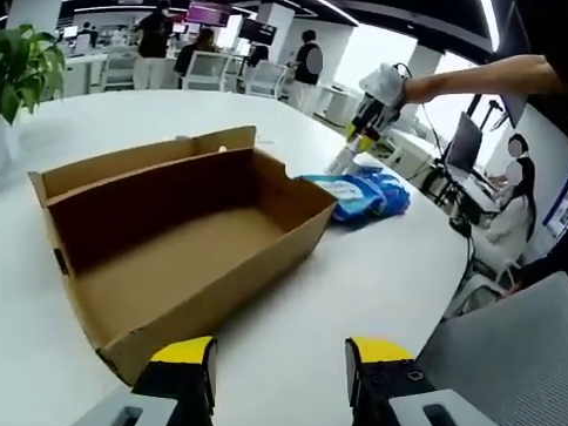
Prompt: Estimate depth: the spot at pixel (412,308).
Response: 12.4 in

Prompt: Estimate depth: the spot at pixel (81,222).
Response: 7.3 in

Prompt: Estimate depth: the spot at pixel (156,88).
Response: 90.7 in

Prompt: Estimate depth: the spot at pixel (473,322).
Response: 10.3 in

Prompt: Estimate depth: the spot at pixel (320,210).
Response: 12.6 in

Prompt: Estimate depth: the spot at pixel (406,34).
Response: 148.4 in

